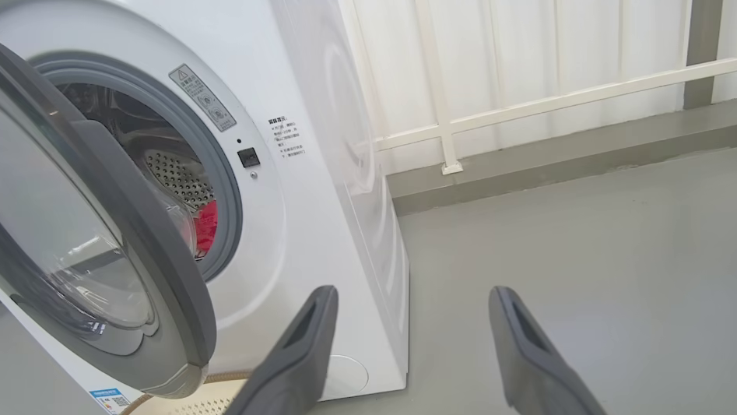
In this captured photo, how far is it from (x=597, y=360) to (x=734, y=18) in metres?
1.138

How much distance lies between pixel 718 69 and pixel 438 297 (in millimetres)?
1096

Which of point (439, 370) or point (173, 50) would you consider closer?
point (173, 50)

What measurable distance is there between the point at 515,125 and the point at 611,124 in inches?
13.00

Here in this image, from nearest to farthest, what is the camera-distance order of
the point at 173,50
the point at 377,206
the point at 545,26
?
the point at 173,50 < the point at 377,206 < the point at 545,26

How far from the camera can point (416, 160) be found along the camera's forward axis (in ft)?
4.256

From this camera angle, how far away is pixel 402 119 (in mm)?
1220

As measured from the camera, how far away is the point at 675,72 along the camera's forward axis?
42.91 inches

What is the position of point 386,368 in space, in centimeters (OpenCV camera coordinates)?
(2.8, 25.2, 58.6)

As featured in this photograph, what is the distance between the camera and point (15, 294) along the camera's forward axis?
1.767 feet

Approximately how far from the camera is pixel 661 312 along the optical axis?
1.980 ft

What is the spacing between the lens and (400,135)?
1199 mm

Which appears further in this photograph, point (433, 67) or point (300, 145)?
point (433, 67)

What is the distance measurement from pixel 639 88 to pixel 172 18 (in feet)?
4.139

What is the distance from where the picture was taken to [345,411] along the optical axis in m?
0.625

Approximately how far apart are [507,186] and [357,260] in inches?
31.92

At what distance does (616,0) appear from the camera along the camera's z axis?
41.29 inches

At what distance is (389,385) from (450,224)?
588 millimetres

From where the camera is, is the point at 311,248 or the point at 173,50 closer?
the point at 173,50

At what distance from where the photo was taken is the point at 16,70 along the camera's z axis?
0.850ft

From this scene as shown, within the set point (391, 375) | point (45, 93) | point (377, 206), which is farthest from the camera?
point (377, 206)

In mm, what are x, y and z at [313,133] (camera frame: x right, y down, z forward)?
(-61, -82, 442)

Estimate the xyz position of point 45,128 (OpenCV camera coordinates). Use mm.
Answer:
(-205, -50, 257)
